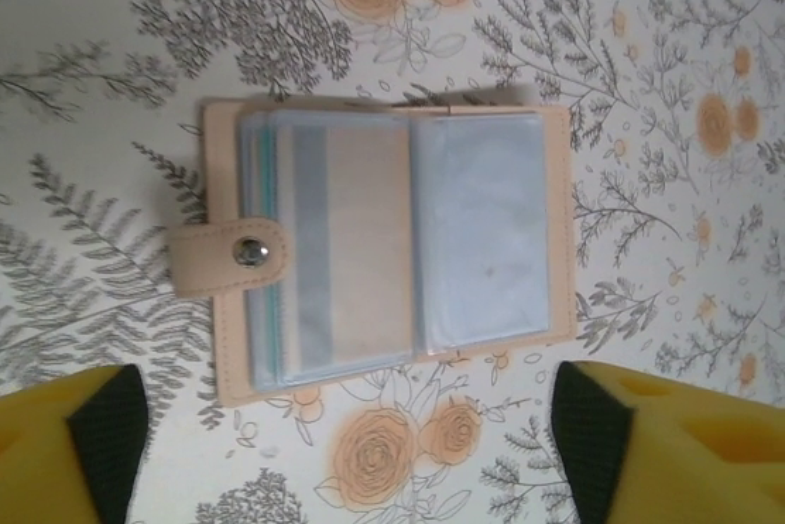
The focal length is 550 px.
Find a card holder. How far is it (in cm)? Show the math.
Pixel: (415, 225)
Endpoints: (369, 110), (374, 367)
Size in the image = sqrt((374 - 369)^2 + (367 - 110)^2) = 257 px
Actual size: about 9.6 cm
Distance = focal length * actual size / size in the image = 550 * 9.6 / 257 = 20.5 cm
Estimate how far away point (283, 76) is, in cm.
20.1
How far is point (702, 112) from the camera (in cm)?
33.5
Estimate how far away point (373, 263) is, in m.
0.207
